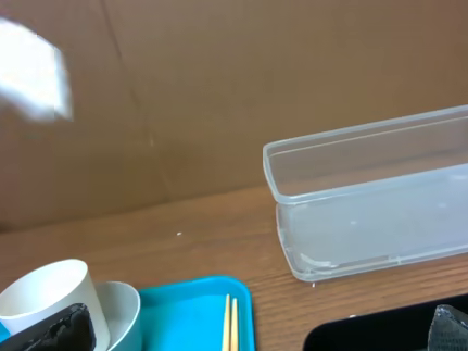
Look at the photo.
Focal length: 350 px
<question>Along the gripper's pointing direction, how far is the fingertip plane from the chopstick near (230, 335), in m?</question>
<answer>around 0.173 m</answer>
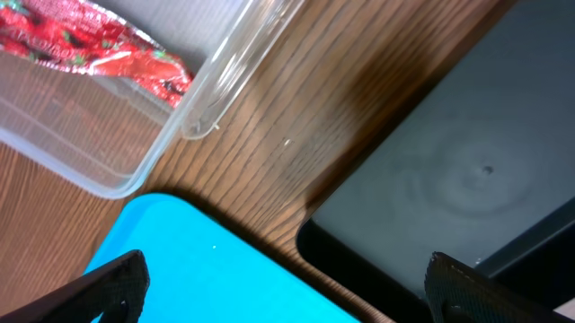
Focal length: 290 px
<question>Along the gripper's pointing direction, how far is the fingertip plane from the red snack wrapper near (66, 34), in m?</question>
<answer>around 0.133 m</answer>
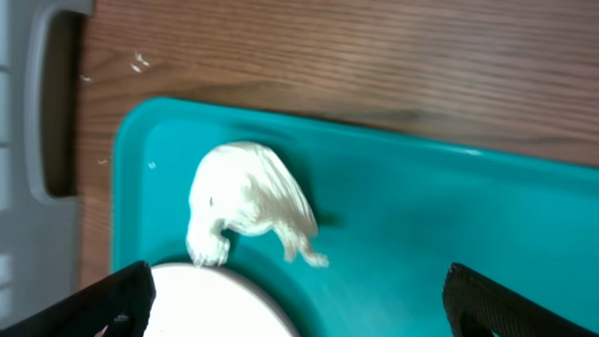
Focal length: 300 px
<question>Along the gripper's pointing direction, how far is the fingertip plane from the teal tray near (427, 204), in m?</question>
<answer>around 0.087 m</answer>
